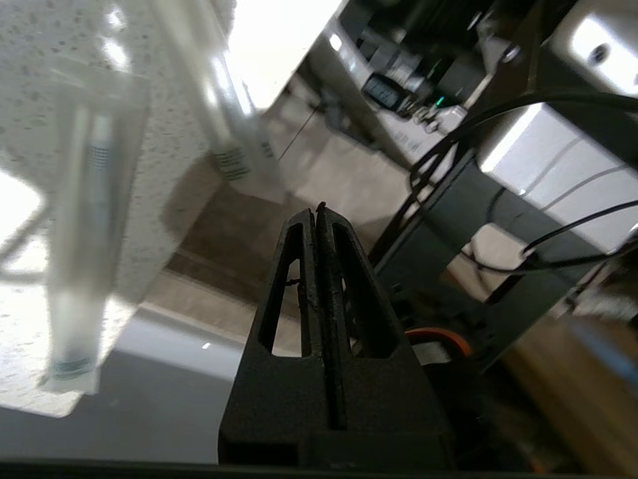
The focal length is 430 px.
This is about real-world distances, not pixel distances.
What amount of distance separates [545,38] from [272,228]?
79.4 centimetres

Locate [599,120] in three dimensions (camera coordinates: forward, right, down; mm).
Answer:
(297, 180, -77)

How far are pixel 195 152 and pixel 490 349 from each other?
0.953 ft

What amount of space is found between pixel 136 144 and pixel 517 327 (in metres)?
0.321

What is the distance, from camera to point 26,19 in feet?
0.575

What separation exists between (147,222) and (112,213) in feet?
0.065

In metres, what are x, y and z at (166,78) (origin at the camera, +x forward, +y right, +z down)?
(0.204, -0.073, -0.077)

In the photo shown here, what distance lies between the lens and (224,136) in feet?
0.706

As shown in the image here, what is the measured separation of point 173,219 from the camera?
24.0cm

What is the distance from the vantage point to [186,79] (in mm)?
201

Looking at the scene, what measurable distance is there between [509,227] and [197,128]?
229 mm

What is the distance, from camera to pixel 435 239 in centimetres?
32.1

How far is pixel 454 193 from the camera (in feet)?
1.006

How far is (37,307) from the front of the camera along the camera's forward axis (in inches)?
9.64

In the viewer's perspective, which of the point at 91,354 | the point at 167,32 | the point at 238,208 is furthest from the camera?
the point at 238,208

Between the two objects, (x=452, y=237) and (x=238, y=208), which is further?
(x=238, y=208)

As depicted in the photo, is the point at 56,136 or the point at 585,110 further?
the point at 585,110

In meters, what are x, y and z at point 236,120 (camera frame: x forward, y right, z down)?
(0.213, -0.041, -0.059)

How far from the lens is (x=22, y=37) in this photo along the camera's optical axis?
0.178 m

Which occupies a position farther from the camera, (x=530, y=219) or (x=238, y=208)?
(x=238, y=208)

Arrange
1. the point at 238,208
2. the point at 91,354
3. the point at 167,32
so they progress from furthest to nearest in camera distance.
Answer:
the point at 238,208 → the point at 91,354 → the point at 167,32

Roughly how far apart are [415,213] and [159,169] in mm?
179

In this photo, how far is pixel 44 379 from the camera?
0.901 ft
